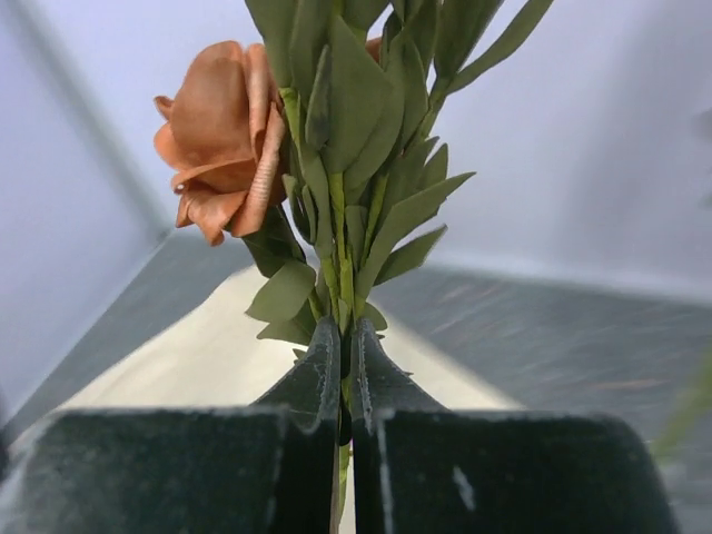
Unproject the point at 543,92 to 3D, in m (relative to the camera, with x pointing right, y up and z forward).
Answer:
(0.225, 0.208, 0.512)

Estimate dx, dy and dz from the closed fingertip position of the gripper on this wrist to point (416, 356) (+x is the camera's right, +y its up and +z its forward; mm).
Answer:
(91, -104, 469)

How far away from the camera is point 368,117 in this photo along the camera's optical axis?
0.101 meters

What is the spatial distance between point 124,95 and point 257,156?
79.7 centimetres

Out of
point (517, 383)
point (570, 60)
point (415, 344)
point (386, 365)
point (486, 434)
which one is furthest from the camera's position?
point (415, 344)

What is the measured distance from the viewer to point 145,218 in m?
0.954

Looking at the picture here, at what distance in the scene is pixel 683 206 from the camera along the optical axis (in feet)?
1.806

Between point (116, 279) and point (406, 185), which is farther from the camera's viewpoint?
point (116, 279)

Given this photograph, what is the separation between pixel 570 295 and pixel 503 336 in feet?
0.418

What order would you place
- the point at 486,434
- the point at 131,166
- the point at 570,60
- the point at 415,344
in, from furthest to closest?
the point at 131,166
the point at 415,344
the point at 570,60
the point at 486,434

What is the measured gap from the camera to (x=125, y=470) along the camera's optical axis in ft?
0.103

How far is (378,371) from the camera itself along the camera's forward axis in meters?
0.097

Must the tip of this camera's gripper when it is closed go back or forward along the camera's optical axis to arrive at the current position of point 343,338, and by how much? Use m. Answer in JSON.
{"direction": "back", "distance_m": 0.024}

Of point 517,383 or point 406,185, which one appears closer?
point 406,185

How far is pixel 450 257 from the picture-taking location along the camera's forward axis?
2.434 feet

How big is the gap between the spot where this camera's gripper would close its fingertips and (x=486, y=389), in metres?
0.471

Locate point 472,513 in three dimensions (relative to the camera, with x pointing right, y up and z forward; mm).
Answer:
(8, -17, 30)

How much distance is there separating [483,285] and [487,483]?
0.690 meters

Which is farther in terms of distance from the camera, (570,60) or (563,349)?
(563,349)

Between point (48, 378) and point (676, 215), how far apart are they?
98.7cm

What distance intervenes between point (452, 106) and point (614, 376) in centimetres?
40.6

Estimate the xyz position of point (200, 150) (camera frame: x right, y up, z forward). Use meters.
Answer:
(-0.038, 0.029, 0.108)

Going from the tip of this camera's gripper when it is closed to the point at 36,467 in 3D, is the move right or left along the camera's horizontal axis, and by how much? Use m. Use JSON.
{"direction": "left", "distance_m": 0.021}

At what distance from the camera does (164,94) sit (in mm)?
717

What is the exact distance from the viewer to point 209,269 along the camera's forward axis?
32.99 inches

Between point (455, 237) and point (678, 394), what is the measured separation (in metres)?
0.362

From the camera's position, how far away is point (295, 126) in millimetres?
102
